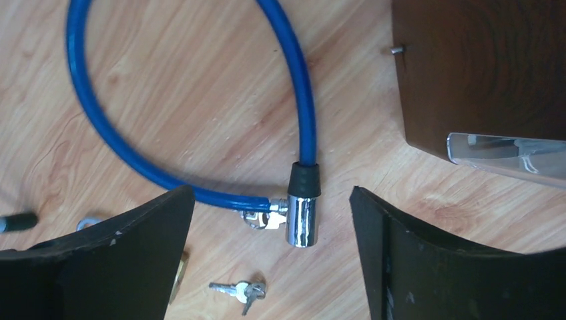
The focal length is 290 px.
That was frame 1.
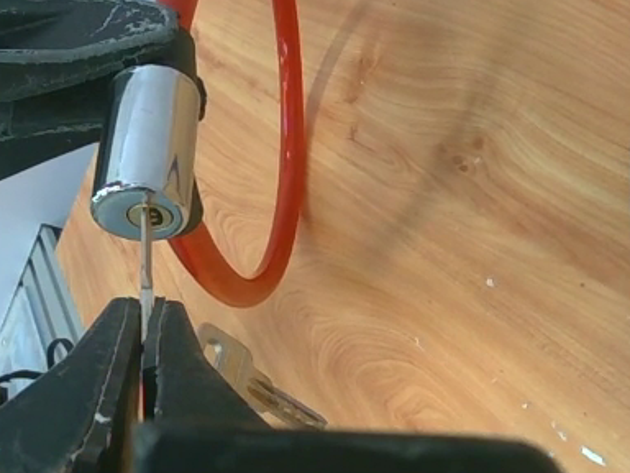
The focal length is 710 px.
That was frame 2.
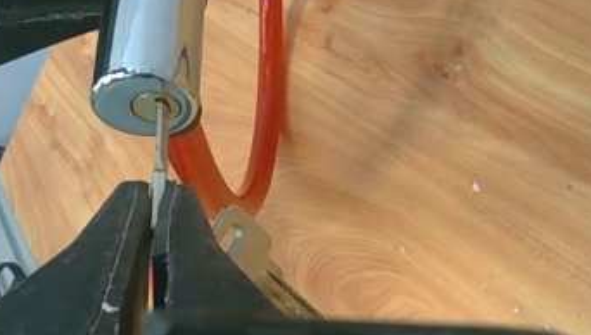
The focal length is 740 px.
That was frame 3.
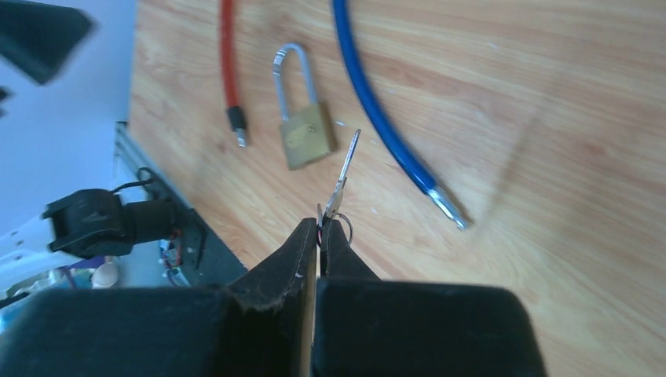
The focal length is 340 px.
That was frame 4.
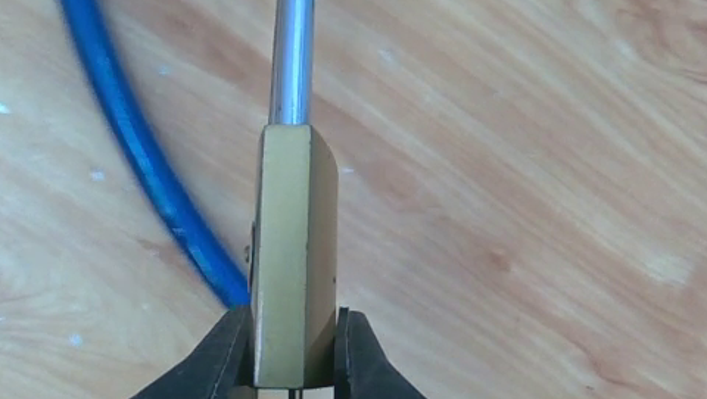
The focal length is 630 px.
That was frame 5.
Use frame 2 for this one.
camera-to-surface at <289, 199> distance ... 36.6 cm.
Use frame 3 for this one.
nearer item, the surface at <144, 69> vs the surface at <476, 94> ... The surface at <144, 69>.
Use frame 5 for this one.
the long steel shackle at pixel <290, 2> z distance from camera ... 11.9 cm.
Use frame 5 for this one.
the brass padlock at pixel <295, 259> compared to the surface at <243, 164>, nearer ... The brass padlock at pixel <295, 259>.
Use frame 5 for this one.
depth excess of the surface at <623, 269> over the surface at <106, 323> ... 3.7 cm.
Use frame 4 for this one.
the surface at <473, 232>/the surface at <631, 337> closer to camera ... The surface at <631, 337>.
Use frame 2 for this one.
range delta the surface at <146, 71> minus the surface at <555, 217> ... -9.6 cm.
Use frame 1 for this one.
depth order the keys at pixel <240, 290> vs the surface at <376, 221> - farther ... The keys at pixel <240, 290>.
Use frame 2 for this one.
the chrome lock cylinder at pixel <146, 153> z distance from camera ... 16.5 cm.
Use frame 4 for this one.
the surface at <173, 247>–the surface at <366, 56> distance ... 45.0 cm.
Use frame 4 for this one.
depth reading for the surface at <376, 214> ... 27.0 cm.
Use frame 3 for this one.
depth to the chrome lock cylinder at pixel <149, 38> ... 16.0 cm.
